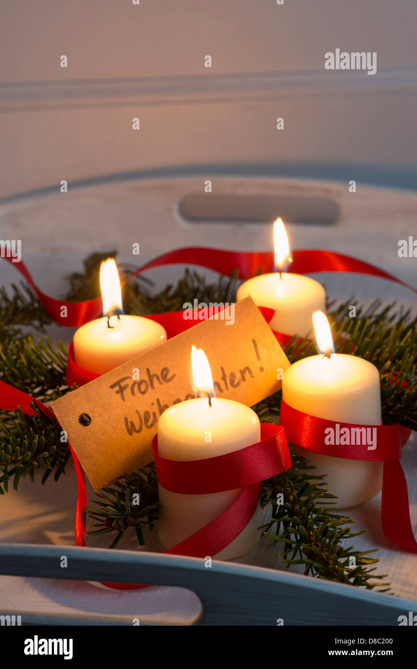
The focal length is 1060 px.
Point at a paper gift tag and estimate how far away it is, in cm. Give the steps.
Position in the image: (166, 387)
Opposite edges: (71, 443), (270, 331)
Span in pixels = √((270 - 71)² + (443 - 331)²) = 228 px
Physical span ≈ 11.4 cm
Distance = focal length · physical span / span in pixels = 1060 · 11.4 / 228 = 53.0 cm
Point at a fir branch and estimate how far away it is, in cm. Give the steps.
Position in the image: (314, 528)
Opposite edges: (274, 476), (366, 587)
Span in pixels = √((366 - 274)² + (587 - 476)²) = 144 px
Physical span ≈ 6.6 cm
Distance = focal length · physical span / span in pixels = 1060 · 6.6 / 144 = 48.6 cm
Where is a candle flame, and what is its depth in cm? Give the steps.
Position in the image: (110, 288)
Opposite edges: (107, 258), (113, 313)
Span in pixels = √((113 - 107)² + (313 - 258)²) = 55 px
Physical span ≈ 3.1 cm
Distance = focal length · physical span / span in pixels = 1060 · 3.1 / 55 = 59.7 cm
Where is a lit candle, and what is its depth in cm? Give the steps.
Position in the image: (204, 443)
Opposite edges: (204, 353), (212, 555)
Span in pixels = √((212 - 204)² + (555 - 353)²) = 202 px
Physical span ≈ 9.4 cm
Distance = focal length · physical span / span in pixels = 1060 · 9.4 / 202 = 49.3 cm
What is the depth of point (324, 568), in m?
0.458
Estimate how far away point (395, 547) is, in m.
0.506
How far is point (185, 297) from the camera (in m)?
0.734
